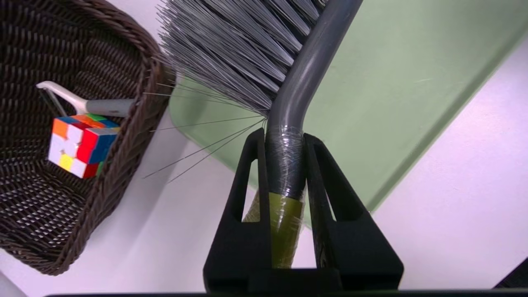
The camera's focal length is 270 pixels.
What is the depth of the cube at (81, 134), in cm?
31.4
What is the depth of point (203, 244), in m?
0.359
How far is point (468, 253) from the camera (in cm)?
27.4
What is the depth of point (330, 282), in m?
0.061
